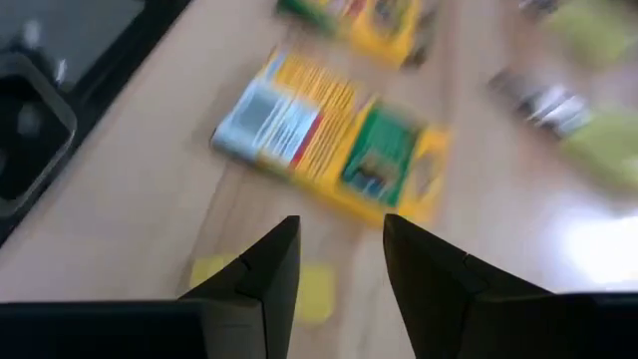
Is the spot at (366, 210) set back farther from the camera than the small yellow block at pixel (314, 292)?
(A) No
(B) Yes
Answer:
(B) Yes
depth of the spot at (349, 16)
(A) 22.8 cm
(B) 12.5 cm
Answer:
(A) 22.8 cm
The spot at (45, 287) closer than the spot at (170, 47)?
(A) Yes
(B) No
Answer:
(A) Yes
What's the range from the camera to the spot at (46, 145)?
(A) 12.6 cm
(B) 20.4 cm
Answer:
(A) 12.6 cm
Tell me the distance between the camera and the spot at (53, 186).
(A) 13.8 cm
(B) 22.6 cm
Answer:
(A) 13.8 cm
How much distance lies between the small yellow block at pixel (314, 292) and the spot at (349, 16), point to point?
(A) 18.7 cm
(B) 37.0 cm
Answer:
(A) 18.7 cm
29 cm — is the spot at (249, 109) closer than that to the camera?
(A) Yes
(B) No
Answer:
(A) Yes
